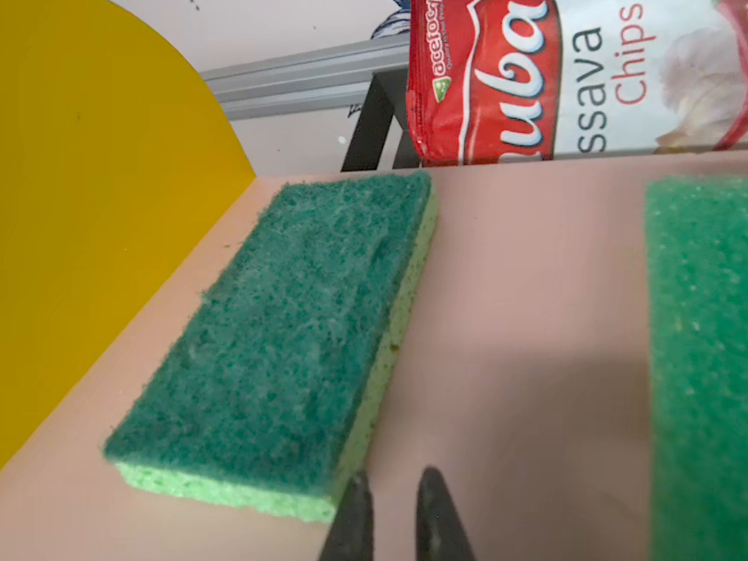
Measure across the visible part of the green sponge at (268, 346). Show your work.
Actual span ≈ 11.2 cm
Edge pixels: (218, 504), (321, 183)
Apparent span = √((321 - 218)² + (504 - 183)²) = 337 px
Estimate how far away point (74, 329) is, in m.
0.188
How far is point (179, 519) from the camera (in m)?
0.131
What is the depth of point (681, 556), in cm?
8.0
